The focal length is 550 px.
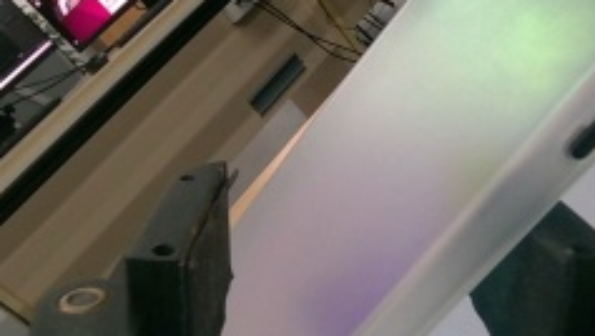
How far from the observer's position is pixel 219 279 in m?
0.092

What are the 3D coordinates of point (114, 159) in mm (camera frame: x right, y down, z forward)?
(-473, -23, 1401)

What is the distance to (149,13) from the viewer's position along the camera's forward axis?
1.661 m

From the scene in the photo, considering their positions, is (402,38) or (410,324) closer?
(410,324)

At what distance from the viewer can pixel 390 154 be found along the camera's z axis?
10.6cm

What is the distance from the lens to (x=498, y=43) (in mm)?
90

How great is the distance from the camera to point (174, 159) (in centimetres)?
148.0

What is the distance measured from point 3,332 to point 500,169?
1.462 m

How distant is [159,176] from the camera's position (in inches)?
57.65

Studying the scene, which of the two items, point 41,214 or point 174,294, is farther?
point 41,214

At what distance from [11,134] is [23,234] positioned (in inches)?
22.07

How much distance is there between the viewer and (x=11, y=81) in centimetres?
164.7

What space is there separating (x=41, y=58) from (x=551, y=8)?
6.015 ft

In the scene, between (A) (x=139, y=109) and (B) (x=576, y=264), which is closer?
(B) (x=576, y=264)

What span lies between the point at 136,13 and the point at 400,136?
1.872 m

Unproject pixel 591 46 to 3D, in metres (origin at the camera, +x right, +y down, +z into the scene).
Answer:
(0.037, -0.016, 0.070)

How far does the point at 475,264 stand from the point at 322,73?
162.7cm

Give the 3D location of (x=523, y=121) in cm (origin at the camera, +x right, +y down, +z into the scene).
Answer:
(3.1, -0.6, 7.5)

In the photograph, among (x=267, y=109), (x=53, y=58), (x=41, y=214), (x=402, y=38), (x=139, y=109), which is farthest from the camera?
(x=53, y=58)

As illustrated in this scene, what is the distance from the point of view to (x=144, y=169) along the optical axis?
4.731ft

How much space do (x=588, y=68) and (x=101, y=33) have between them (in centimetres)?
184.7

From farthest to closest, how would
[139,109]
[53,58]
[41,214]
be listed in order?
[53,58], [139,109], [41,214]

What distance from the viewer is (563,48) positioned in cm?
7.4
